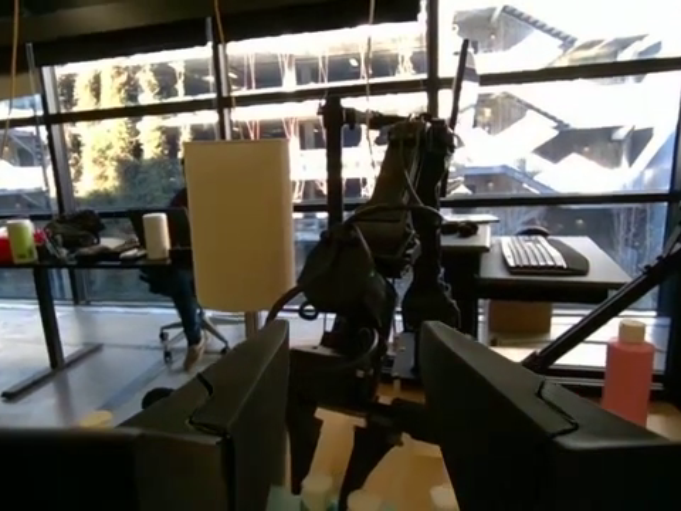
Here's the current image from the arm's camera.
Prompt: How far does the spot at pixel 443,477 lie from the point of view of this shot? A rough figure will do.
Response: approx. 55 cm

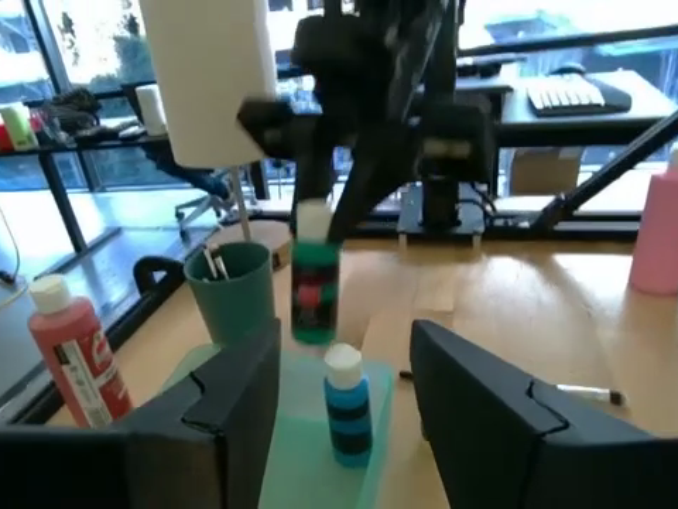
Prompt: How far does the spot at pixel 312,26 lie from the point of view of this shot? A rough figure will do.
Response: approx. 28 cm

